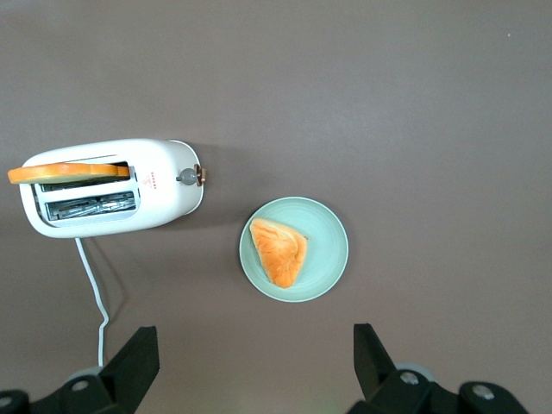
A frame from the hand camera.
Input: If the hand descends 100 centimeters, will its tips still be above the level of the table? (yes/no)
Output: No.
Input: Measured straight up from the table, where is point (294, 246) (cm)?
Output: 4
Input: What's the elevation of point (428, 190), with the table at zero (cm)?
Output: 0
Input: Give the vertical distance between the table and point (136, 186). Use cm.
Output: 16
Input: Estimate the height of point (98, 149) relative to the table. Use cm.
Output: 16
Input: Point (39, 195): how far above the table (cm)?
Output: 16
